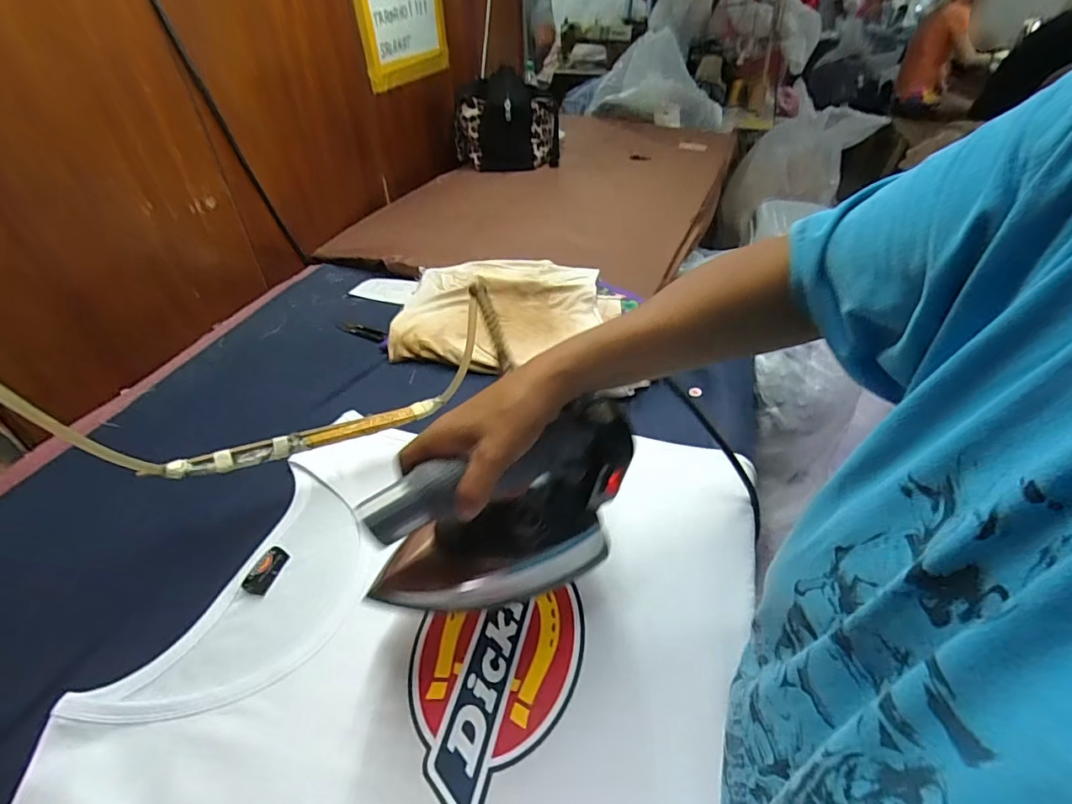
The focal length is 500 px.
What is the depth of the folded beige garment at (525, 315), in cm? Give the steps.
Opposite edges: (390, 322), (603, 320)
True span ≈ 32.6 cm
Apparent span = √((603 − 390)² + (322 − 320)²) = 213 px
Distance from the camera = focal length × true span / apparent span = 500 × 32.6 / 213 = 76.5 cm
